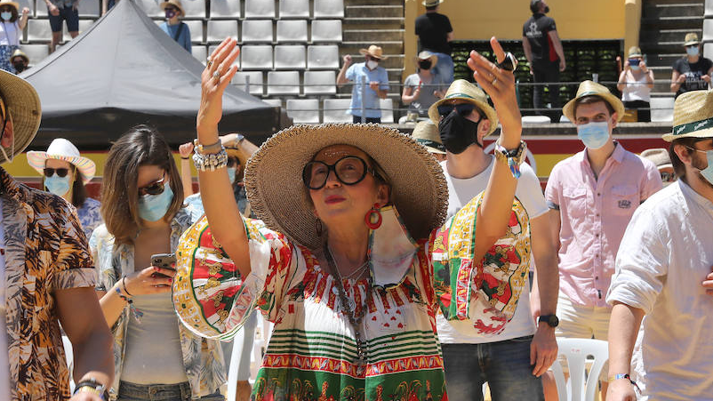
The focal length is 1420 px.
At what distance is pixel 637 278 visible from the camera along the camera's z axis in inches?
173

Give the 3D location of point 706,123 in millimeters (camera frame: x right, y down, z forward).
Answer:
(1134, -251, 4563)

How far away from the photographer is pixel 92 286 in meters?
3.51

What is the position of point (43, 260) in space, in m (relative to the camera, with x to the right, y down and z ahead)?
(-0.75, 0.14, 3.42)

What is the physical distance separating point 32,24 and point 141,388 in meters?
15.3

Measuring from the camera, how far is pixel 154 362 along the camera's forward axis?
4.94m

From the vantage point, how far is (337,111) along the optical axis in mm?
15391

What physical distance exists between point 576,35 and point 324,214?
1697 cm

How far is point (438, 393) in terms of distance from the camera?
3398 mm

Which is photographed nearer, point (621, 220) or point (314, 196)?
point (314, 196)

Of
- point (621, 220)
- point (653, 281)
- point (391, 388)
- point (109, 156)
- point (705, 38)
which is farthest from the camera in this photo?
point (705, 38)

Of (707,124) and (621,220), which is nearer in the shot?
(707,124)

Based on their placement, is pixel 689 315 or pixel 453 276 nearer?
pixel 453 276

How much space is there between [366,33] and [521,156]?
53.4ft

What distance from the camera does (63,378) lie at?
3463 mm

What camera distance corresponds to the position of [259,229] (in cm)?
353

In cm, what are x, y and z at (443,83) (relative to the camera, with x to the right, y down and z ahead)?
(94, -128, 1542)

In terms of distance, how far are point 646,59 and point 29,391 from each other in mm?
16851

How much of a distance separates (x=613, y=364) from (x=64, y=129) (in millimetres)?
6924

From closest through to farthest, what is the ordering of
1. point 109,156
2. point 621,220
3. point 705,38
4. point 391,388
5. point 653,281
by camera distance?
point 391,388
point 653,281
point 109,156
point 621,220
point 705,38

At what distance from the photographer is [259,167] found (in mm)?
3572

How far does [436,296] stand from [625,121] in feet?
40.5

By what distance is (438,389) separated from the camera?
3.40 metres
